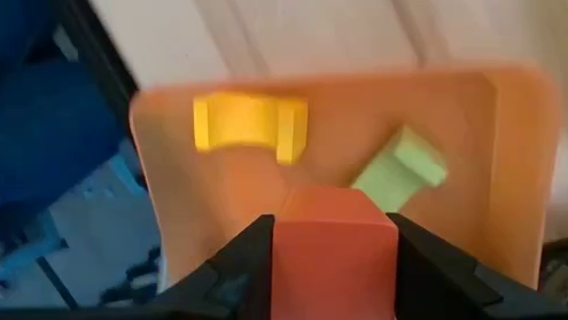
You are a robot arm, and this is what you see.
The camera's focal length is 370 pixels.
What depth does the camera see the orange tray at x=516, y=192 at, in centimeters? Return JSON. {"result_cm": 16.8}
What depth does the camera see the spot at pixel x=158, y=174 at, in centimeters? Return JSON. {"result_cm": 20.5}
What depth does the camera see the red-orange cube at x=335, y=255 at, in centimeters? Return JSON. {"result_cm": 8.6}
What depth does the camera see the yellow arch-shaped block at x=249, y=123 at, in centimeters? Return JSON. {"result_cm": 22.4}
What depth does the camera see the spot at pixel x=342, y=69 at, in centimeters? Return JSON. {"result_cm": 21.2}
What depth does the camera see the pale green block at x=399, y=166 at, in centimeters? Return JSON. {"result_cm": 20.2}
